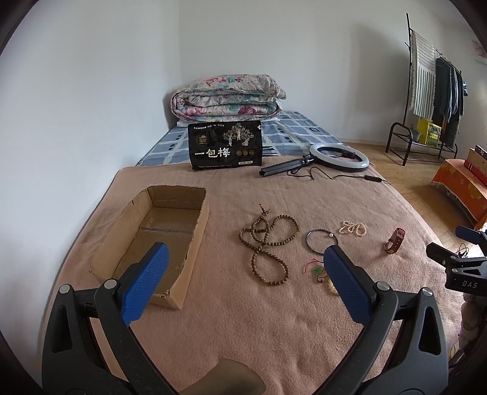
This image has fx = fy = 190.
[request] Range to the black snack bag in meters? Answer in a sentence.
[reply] The camera's distance to the black snack bag comes out to 0.578m.
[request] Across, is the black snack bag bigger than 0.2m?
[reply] no
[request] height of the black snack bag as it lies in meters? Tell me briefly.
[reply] The black snack bag rises 0.143m from the bed.
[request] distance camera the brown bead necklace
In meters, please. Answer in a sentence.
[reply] The z-distance from the camera to the brown bead necklace is 0.378m.
